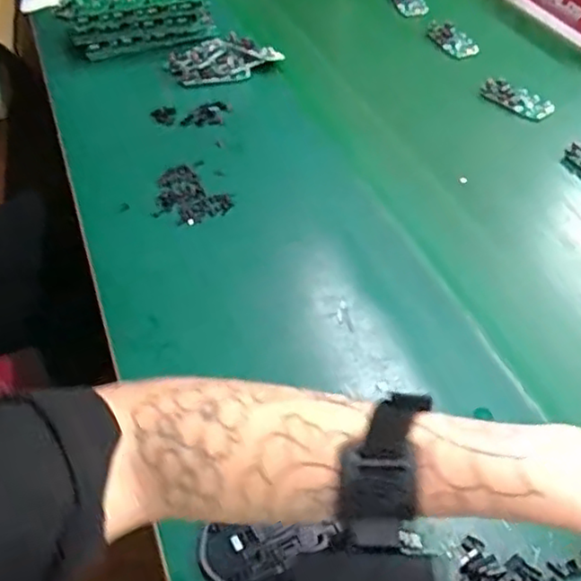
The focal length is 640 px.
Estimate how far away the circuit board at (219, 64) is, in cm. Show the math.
Edge pixels: (171, 74), (281, 52)
True span ~ 15.7 cm
Span in the image = sqrt((281 - 171)**2 + (74 - 52)**2) = 112 px
Distance from the camera = focal length * true span / span in the image = 640 * 15.7 / 112 = 89.7 cm
